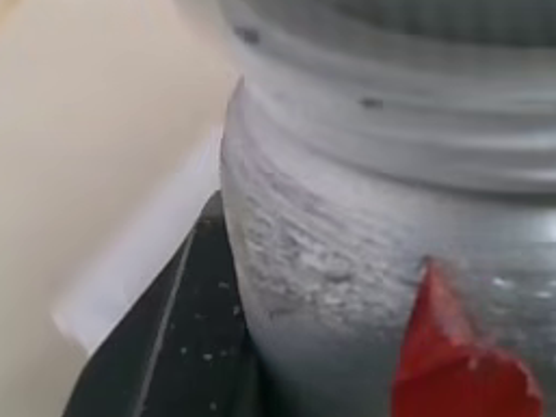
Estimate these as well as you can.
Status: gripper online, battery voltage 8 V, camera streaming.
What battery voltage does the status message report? The battery voltage is reported as 8 V.
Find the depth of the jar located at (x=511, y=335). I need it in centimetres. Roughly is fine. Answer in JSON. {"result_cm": 5}
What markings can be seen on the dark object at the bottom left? It has small pale specks and a thin light line running along it.
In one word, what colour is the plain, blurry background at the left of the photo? Beige
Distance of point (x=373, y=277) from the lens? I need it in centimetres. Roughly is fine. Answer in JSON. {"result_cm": 6}
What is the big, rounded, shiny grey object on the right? A silver metallic container
